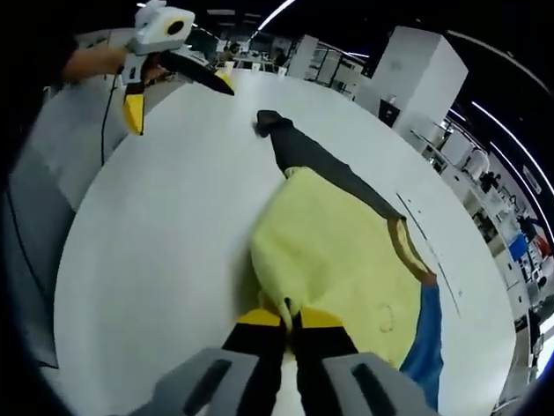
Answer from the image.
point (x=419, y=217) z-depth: 309 millimeters
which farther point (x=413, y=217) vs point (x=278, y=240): point (x=413, y=217)
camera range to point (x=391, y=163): 462 millimeters
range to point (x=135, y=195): 183 millimeters
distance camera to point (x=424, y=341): 125 millimeters
